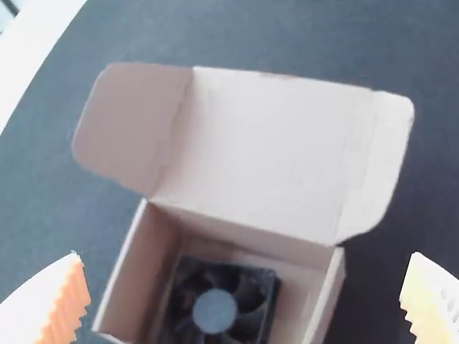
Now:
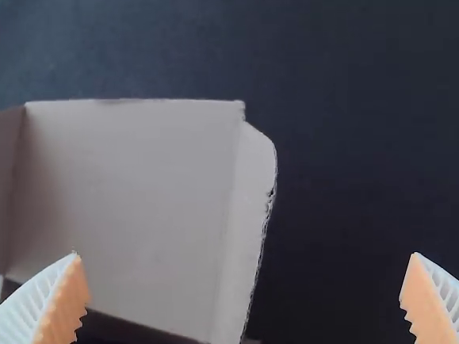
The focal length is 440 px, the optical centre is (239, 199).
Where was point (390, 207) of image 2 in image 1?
[441, 185]
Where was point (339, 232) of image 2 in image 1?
[405, 199]
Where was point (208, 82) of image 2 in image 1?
hidden
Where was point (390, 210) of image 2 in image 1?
[441, 187]
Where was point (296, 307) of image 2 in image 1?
[372, 249]
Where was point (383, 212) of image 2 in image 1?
[436, 188]
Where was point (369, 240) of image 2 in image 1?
[426, 206]
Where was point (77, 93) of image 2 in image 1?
hidden
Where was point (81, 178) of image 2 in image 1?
[238, 126]
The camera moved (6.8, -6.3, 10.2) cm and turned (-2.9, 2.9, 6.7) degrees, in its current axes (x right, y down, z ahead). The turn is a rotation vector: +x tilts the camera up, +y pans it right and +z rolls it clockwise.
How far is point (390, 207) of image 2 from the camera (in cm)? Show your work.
Match in image 1: (441, 185)
Lens distortion: too large to triangulate
Depth by eye ≈ 30.4 cm
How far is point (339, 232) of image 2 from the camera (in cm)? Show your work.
Match in image 1: (405, 199)
Lens distortion: too large to triangulate
Depth by eye ≈ 30.8 cm
